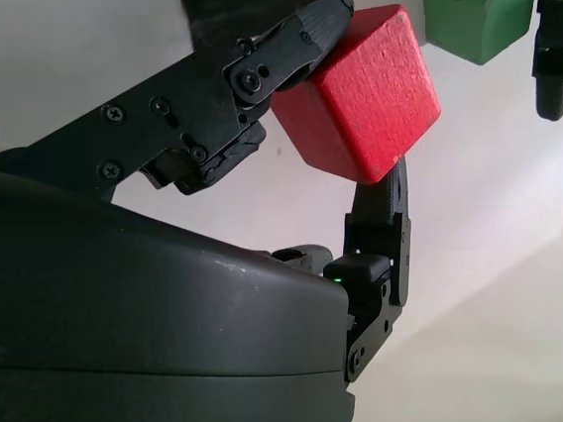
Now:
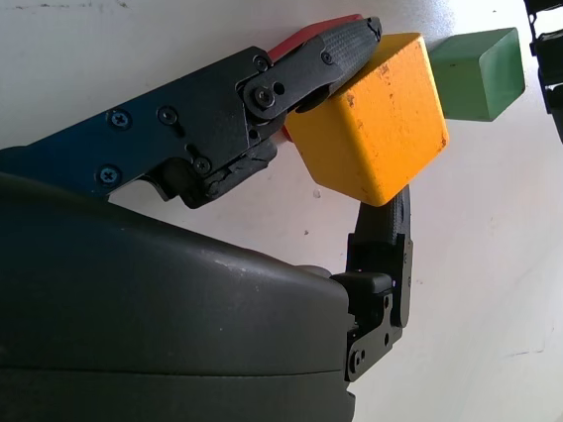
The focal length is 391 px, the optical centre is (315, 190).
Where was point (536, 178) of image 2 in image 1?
[519, 105]
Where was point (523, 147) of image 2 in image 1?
[516, 74]
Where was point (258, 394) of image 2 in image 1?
on the gripper
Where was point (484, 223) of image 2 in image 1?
[455, 144]
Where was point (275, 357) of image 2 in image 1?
on the gripper
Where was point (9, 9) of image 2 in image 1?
out of view
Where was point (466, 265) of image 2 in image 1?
[428, 180]
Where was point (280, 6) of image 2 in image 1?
out of view
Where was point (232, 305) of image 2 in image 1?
on the gripper
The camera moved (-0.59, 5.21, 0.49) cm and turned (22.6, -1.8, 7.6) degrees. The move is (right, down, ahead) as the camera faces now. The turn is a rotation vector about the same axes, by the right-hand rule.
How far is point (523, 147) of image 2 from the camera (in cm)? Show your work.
Same point in image 1: (516, 74)
Lens distortion: small
Without the rotation = (516, 74) rotated by (-22.6, 1.8, -7.6) degrees = (515, 205)
Disparity in y = 205 - 147 = 58 px
Pixels from centre = 205 - 190 = 15 px
Depth = (focal length * move down - pixels from centre * move ahead) / disparity = (391 * 5.21 - 15 * 0.49) / 58 = (2037.11 - 7.35) / 58 = 2029.76 / 58 = 35.0 cm
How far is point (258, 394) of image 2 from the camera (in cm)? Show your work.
Same point in image 1: it moves with the camera, so can't triangulate
Depth by eye ≈ 7.1 cm
